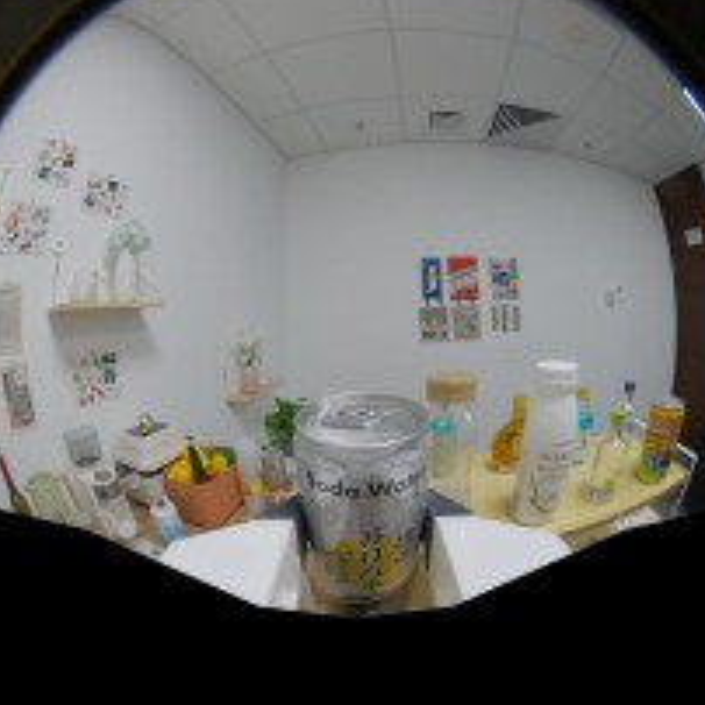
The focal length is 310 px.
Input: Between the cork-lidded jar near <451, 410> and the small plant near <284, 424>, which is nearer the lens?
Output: the cork-lidded jar
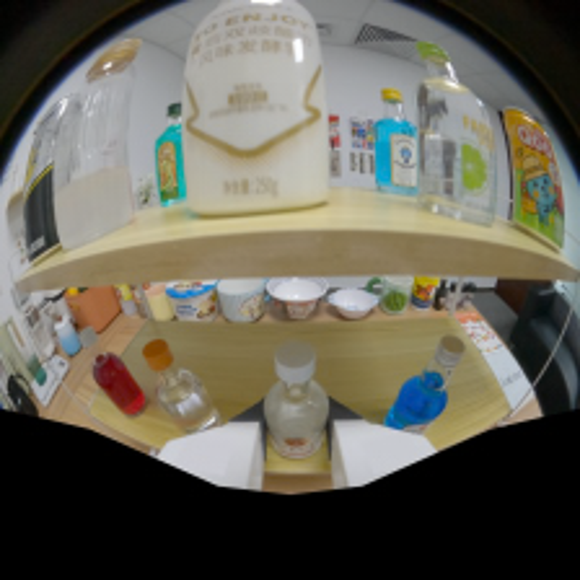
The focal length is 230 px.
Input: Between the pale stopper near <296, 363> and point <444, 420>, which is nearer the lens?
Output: the pale stopper near <296, 363>
